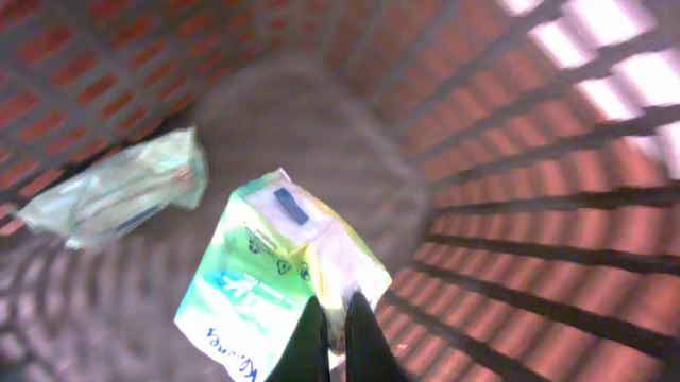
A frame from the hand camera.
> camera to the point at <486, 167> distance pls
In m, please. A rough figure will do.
0.26 metres
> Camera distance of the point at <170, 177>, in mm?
254 millimetres
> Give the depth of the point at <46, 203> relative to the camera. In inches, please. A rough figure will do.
8 inches
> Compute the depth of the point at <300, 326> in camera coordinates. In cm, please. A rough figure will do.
8 centimetres
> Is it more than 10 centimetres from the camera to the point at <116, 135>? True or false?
true
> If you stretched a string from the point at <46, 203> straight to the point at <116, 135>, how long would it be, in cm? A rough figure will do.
6 centimetres
